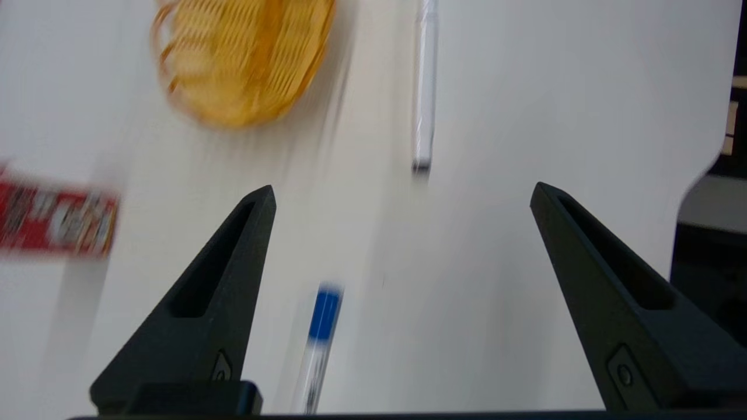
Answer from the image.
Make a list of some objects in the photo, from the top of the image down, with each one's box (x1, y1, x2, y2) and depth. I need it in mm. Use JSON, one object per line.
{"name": "yellow woven basket", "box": [151, 0, 335, 128], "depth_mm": 291}
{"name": "white pen", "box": [413, 0, 438, 172], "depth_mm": 285}
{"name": "red box", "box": [0, 174, 118, 257], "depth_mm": 238}
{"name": "white pen", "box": [292, 286, 342, 414], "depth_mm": 259}

